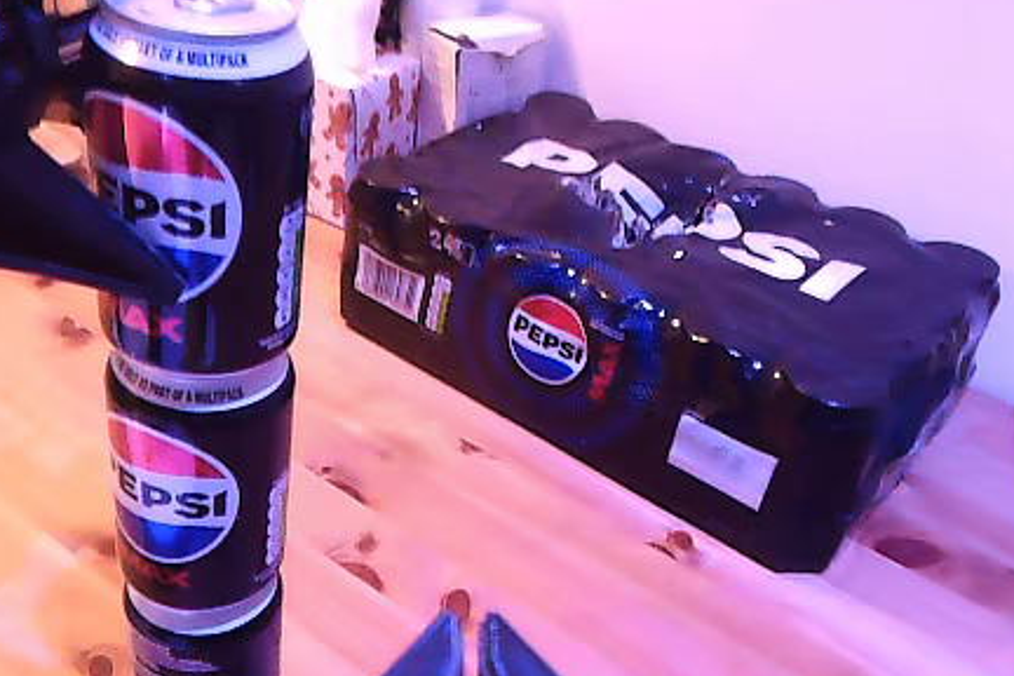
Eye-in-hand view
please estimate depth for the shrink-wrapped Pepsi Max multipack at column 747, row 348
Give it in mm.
593 mm from the camera.

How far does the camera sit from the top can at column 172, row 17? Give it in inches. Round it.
It's roughly 11 in from the lens.

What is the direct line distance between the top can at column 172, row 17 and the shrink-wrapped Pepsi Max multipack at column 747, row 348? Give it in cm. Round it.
Roughly 40 cm.

